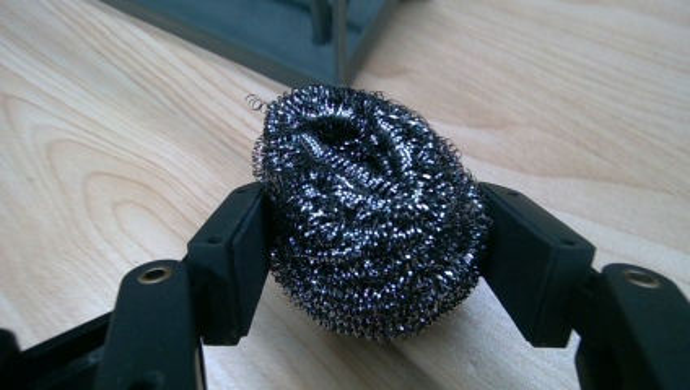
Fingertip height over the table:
18mm
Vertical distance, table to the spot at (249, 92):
0mm
